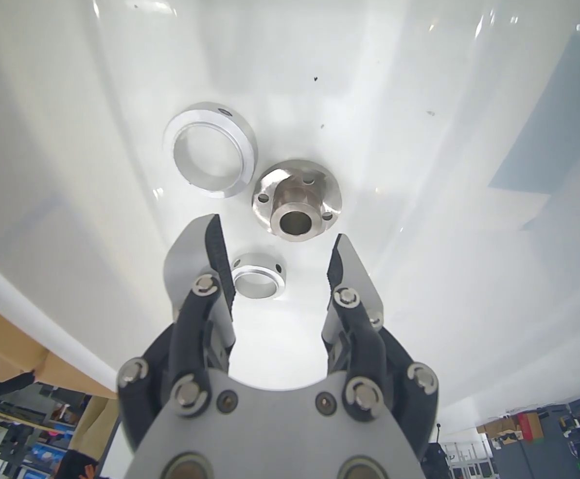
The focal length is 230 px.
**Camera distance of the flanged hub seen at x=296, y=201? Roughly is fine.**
13 centimeters.

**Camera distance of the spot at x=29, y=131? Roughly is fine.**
12 centimeters.

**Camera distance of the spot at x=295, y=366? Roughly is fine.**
37 centimeters.

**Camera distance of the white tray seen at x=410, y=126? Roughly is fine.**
12 centimeters.

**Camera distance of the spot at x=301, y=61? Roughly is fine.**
10 centimeters.

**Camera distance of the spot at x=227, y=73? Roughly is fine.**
10 centimeters.

